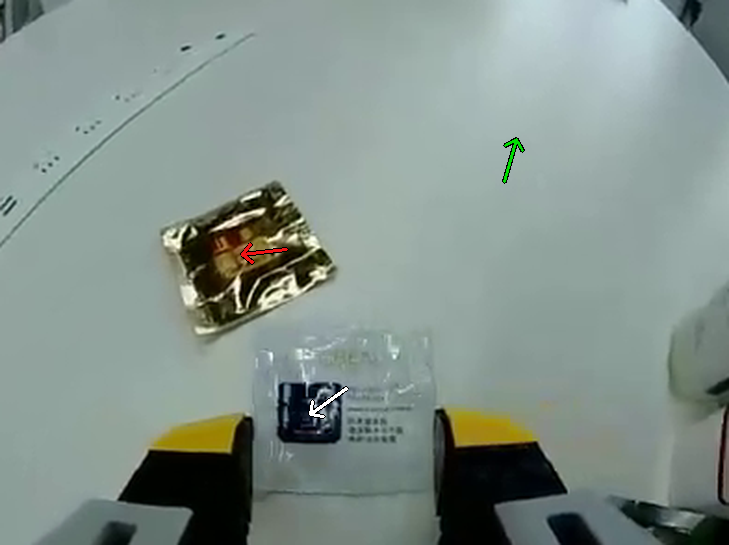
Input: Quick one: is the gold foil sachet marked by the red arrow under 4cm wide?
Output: No.
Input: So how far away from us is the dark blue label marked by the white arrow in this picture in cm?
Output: About 12.8cm.
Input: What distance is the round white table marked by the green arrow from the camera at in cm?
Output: About 21.9cm.
